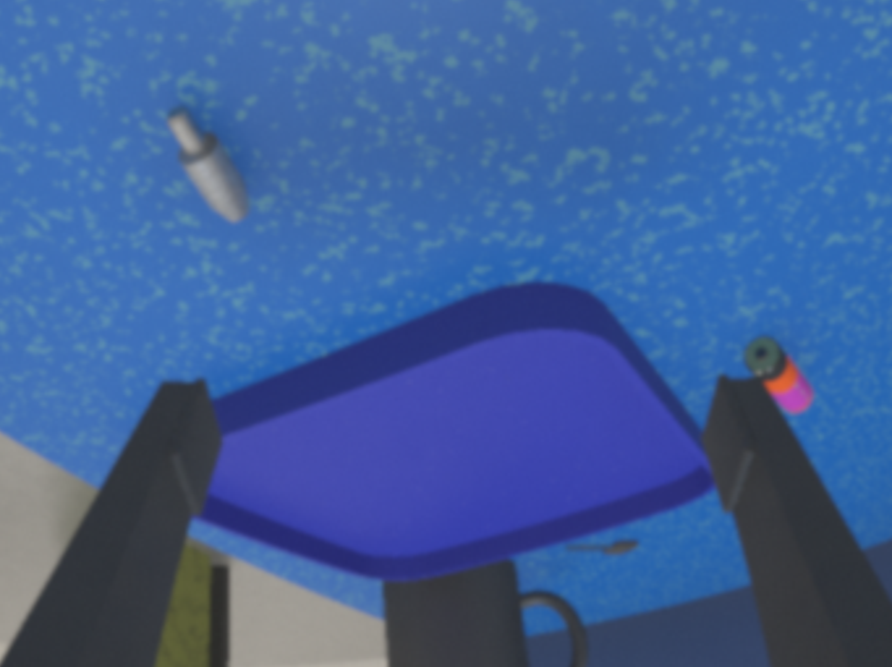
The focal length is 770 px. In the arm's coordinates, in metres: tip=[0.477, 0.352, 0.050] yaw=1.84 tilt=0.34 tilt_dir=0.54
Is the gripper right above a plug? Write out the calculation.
Plug: pixel (210, 166)
Going straight down, the gripper lands at: (429, 128)
Error right in the image: about -0.049 m
Error up in the image: about 0.003 m
Image right, in the arm's axes = (cos(yaw), sin(yaw)) = (cos(1.84), sin(1.84)) = (-0.266, 0.964)
Image up, in the arm's axes = (-sin(yaw), cos(yaw)) = (-0.964, -0.266)
Move = error right * image right + error up * image up = -0.049 * (-0.266, 0.964) + 0.003 * (-0.964, -0.266) = (0.010, -0.048) m
New position = tip + move = (0.477, 0.352) + (0.010, -0.048) = (0.487, 0.304) m
Length of the move = sqrt(0.010^2 + (-0.048)^2) = 0.049 m
Lined up (within 0.02 m)? 0.049 >= 0.02, so no
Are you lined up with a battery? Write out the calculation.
Battery: pixel (778, 372)
Going straight down, the gripper lands at: (429, 128)
Error right in the image: about 0.119 m
Error up in the image: about -0.114 m
Image right, in the arm's axes = (cos(yaw), sin(yaw)) = (cos(1.84), sin(1.84)) = (-0.266, 0.964)
Image up, in the arm's axes = (-sin(yaw), cos(yaw)) = (-0.964, -0.266)
Move = error right * image right + error up * image up = 0.119 * (-0.266, 0.964) + (-0.114) * (-0.964, -0.266) = (0.078, 0.145) m
New position = tip + move = (0.477, 0.352) + (0.078, 0.145) = (0.555, 0.497) m
Length of the move = sqrt(0.078^2 + 0.145^2) = 0.165 m
Lined up (within 0.02 m)? 0.165 >= 0.02, so no
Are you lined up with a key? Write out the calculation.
Key: pixel (605, 547)
Going straight down, the gripper lands at: (429, 128)
Error right in the image: about 0.094 m
Error up in the image: about -0.345 m
Image right, in the arm's axes = (cos(yaw), sin(yaw)) = (cos(1.84), sin(1.84)) = (-0.266, 0.964)
Image up, in the arm's axes = (-sin(yaw), cos(yaw)) = (-0.964, -0.266)
Move = error right * image right + error up * image up = 0.094 * (-0.266, 0.964) + (-0.345) * (-0.964, -0.266) = (0.308, 0.182) m
New position = tip + move = (0.477, 0.352) + (0.308, 0.182) = (0.785, 0.534) m
Length of the move = sqrt(0.308^2 + 0.182^2) = 0.358 m
Lined up (within 0.02 m)? 0.358 >= 0.02, so no
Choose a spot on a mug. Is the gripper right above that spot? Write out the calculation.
Mug: pixel (472, 636)
Going straight down, the gripper lands at: (429, 128)
Error right in the image: about 0.007 m
Error up in the image: about -0.329 m
Image right, in the arm's axes = (cos(yaw), sin(yaw)) = (cos(1.84), sin(1.84)) = (-0.266, 0.964)
Image up, in the arm's axes = (-sin(yaw), cos(yaw)) = (-0.964, -0.266)
Move = error right * image right + error up * image up = 0.007 * (-0.266, 0.964) + (-0.329) * (-0.964, -0.266) = (0.315, 0.094) m
New position = tip + move = (0.477, 0.352) + (0.315, 0.094) = (0.792, 0.446) m
Length of the move = sqrt(0.315^2 + 0.094^2) = 0.329 m
Lined up (within 0.02 m)? 0.329 >= 0.02, so no
